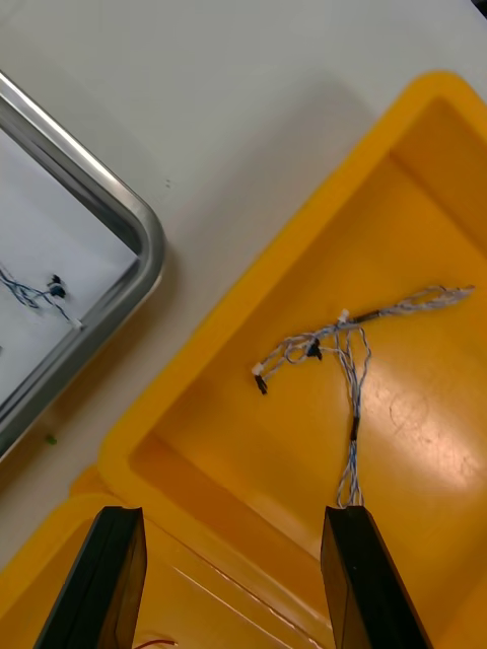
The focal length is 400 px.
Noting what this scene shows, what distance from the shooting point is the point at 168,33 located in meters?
0.27

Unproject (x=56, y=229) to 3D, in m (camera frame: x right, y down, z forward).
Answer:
(-0.116, -0.062, 0.259)

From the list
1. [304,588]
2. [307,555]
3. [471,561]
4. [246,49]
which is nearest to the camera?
[304,588]

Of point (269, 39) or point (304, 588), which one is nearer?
point (304, 588)

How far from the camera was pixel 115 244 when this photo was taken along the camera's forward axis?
0.26m

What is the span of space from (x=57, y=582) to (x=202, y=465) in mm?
128

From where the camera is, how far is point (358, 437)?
30.2 centimetres

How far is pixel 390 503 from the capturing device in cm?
31.0

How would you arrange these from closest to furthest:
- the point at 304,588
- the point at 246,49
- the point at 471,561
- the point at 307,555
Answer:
the point at 304,588 → the point at 246,49 → the point at 307,555 → the point at 471,561

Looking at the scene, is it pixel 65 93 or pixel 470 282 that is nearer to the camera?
pixel 65 93

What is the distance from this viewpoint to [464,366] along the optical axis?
312 mm

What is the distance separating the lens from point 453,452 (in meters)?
0.32

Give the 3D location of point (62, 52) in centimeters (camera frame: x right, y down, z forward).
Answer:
(-11.1, -17.6, 25.6)

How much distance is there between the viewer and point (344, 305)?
11.57 inches

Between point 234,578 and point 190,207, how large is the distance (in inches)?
9.19

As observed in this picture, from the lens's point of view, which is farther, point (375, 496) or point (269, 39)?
point (375, 496)

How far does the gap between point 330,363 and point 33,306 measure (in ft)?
0.68

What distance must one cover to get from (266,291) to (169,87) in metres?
0.16

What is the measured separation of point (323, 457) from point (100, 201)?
23.9 cm

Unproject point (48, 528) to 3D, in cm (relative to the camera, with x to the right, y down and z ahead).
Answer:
(-9.8, 10.8, 20.9)

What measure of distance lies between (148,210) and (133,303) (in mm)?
57

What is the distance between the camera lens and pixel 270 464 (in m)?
0.29

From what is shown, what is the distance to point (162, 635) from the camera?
28.7cm
